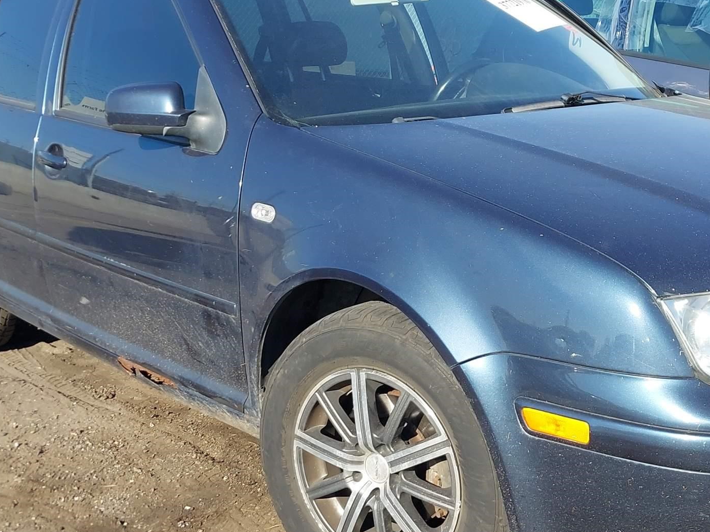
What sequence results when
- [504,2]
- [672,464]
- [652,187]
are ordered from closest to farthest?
1. [672,464]
2. [652,187]
3. [504,2]

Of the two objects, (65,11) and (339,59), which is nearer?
(339,59)

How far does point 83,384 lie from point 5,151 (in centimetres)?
110

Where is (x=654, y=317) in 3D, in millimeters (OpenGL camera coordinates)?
(611, -105, -2070)

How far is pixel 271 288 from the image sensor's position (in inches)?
108

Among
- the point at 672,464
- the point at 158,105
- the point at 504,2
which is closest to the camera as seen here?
the point at 672,464

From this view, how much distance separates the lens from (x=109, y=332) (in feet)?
11.6

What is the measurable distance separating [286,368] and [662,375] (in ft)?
3.44

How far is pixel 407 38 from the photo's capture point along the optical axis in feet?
11.2

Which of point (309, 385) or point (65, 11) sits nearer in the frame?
point (309, 385)

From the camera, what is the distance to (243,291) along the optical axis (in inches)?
112

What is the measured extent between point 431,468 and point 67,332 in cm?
175

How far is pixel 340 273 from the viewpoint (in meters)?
2.56

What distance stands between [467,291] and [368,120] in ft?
2.67

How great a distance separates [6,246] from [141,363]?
3.27 ft

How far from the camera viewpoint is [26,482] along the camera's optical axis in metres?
3.62

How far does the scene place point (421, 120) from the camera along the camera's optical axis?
293 centimetres

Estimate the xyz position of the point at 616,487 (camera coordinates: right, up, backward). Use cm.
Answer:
(54, -46, -211)

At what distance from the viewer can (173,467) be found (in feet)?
12.0

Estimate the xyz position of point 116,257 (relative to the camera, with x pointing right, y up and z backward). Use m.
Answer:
(-0.74, 0.03, -3.35)

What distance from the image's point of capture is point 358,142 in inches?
107

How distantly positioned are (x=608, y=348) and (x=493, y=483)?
0.42 metres

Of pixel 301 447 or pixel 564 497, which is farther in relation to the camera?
pixel 301 447
